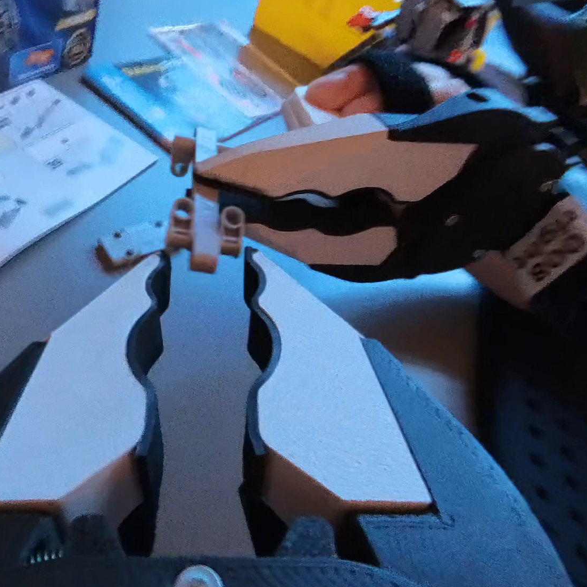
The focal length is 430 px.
**the depth at the spot at pixel 347,525?**
2.6 inches

**Give me the direct distance from the spot at pixel 445,160 to the spot at pixel 277,229.**
2.6 inches

**Give me the range from the camera to the spot at pixel 107,407.**
2.9 inches

**The spot at pixel 166,125 farther than the spot at pixel 277,229 by?**
7.7 inches

**Estimate the distance from the camera to the spot at pixel 575,267.**
7.9 inches

**Say how far the spot at pixel 166,125 is from the spot at pixel 347,525.**
14.4 inches

**Tell me the distance between the camera and the spot at pixel 445,160.**
6.8 inches

**So how far is the spot at pixel 107,407 from the spot at pixel 525,427?**
12.2 inches

